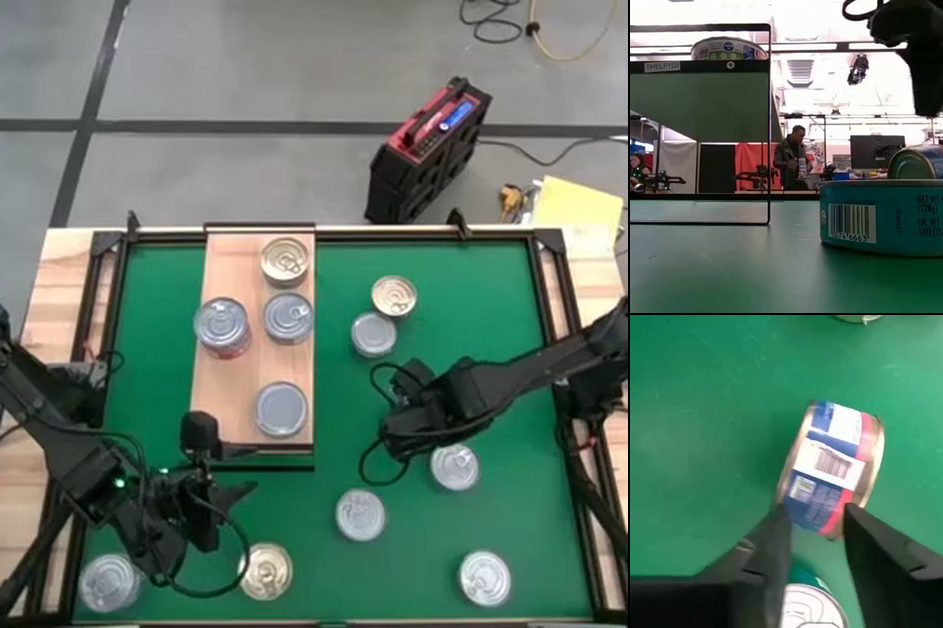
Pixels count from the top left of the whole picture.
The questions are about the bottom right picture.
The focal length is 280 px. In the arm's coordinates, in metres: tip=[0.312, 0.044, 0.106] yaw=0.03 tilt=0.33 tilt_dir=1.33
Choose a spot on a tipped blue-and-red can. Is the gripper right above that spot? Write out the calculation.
Tipped blue-and-red can: at (831, 467)
Going straight down, the gripper lands at: (817, 512)
Offset right in the picture ≈ 0.006 m
Offset up in the picture ≈ 0.019 m
Picture right, in the arm's axes = (cos(yaw), sin(yaw)) = (cos(0.03), sin(0.03)) = (1.000, 0.030)
Picture up, in the arm's axes = (-sin(yaw), cos(yaw)) = (-0.030, 1.000)
Move = offset right * picture right + offset up * picture up = 0.006 * (1.000, 0.030) + 0.019 * (-0.030, 1.000) = (0.005, 0.019) m
Goal = tip + move = (0.312, 0.044) + (0.005, 0.019) = (0.317, 0.063) m
Distance to move = sqrt(0.005^2 + 0.019^2) = 0.01965 m
Lined up (within 0.02 m)? 0.01965 < 0.02, so yes
